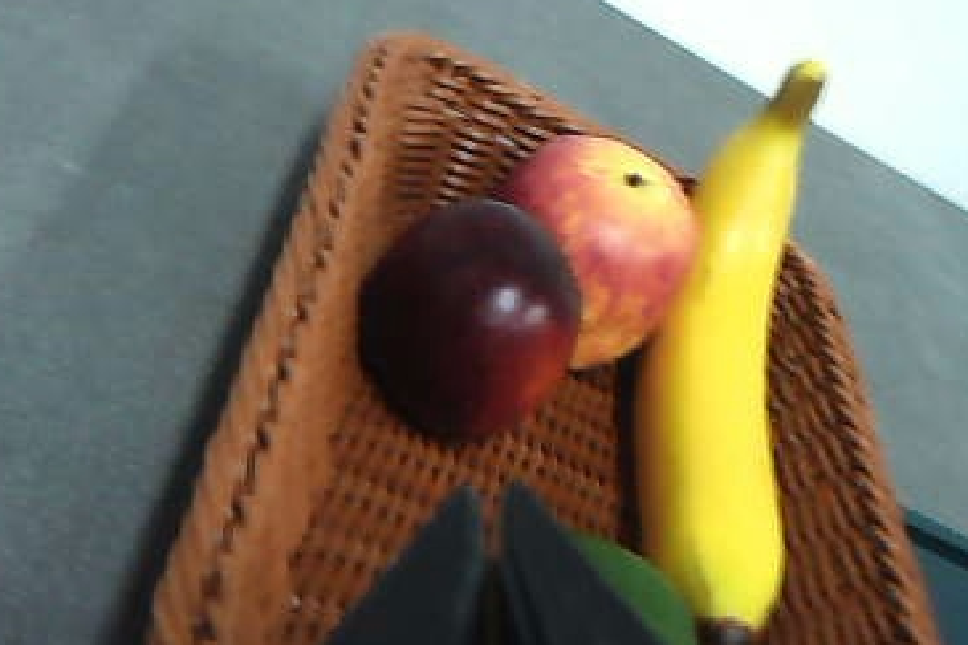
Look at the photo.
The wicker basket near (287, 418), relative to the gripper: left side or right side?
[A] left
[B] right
A
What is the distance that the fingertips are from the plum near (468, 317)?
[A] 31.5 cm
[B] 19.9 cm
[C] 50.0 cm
B
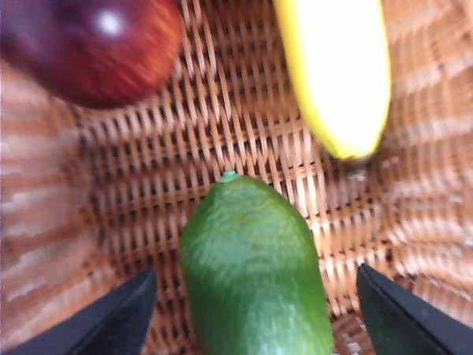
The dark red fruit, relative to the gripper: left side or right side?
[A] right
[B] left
B
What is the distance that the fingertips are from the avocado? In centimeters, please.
0.6 cm
